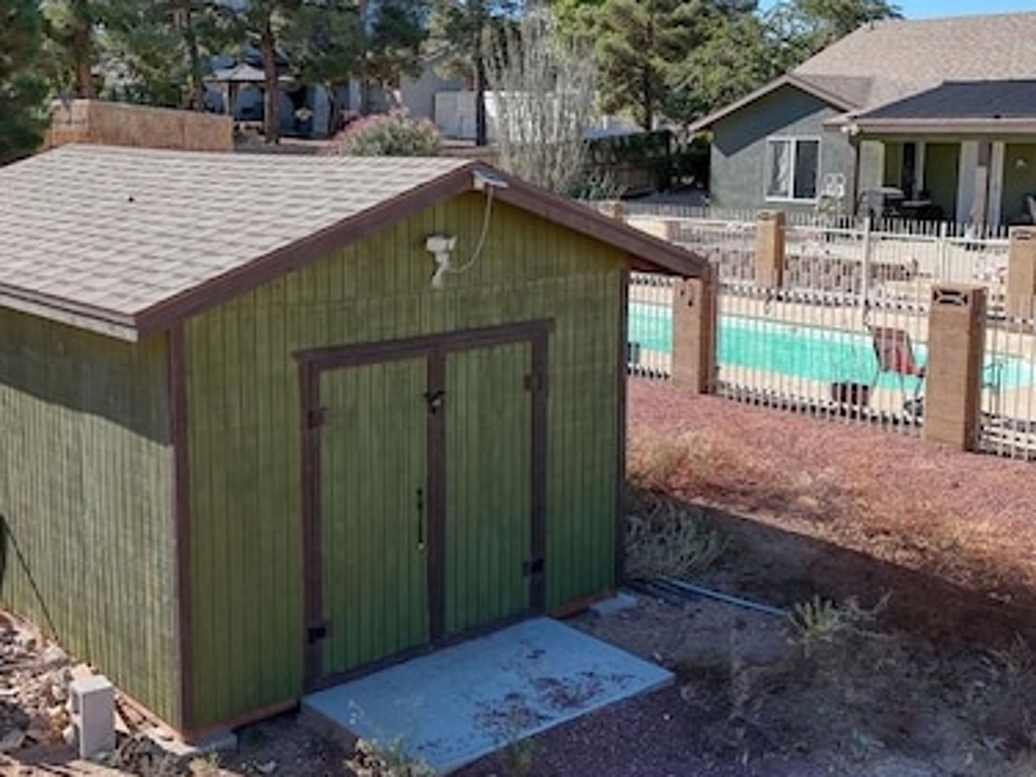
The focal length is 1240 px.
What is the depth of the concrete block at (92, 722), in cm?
584.4
